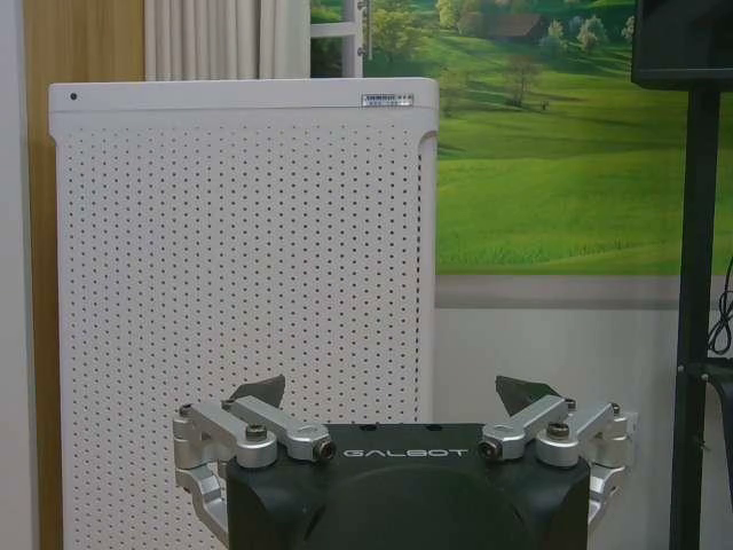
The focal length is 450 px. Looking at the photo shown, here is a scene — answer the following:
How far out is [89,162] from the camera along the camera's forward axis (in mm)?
637

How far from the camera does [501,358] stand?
44.97 inches

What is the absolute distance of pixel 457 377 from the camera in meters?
1.154

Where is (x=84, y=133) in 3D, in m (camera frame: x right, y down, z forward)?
(-0.399, -0.211, 0.635)

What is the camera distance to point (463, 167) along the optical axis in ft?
3.672

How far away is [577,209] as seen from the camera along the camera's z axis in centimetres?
110.3

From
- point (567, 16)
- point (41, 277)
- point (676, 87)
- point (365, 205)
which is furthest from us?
point (567, 16)

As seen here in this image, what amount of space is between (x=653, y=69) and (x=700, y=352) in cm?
59.2

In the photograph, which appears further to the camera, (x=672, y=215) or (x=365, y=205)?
(x=672, y=215)

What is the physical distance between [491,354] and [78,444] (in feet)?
2.908

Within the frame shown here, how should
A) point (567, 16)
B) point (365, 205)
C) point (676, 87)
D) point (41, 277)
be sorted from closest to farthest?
point (365, 205), point (41, 277), point (676, 87), point (567, 16)

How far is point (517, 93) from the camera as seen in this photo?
1.098 metres

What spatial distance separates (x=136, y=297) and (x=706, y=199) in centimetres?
110.9

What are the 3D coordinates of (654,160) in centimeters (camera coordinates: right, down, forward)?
(69.7, -29.3, 108.0)

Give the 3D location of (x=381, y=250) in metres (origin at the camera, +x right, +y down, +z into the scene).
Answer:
(0.021, -0.043, 0.616)

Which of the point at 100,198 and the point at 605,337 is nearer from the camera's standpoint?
the point at 100,198

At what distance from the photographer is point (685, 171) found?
0.971 metres

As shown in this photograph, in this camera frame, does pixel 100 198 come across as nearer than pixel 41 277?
Yes

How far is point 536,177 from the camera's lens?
1106 millimetres

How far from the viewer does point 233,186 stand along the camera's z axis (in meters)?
0.624

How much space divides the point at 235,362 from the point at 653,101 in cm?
111.9

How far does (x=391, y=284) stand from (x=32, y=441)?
2.050ft

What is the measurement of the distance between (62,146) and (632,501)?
4.685ft
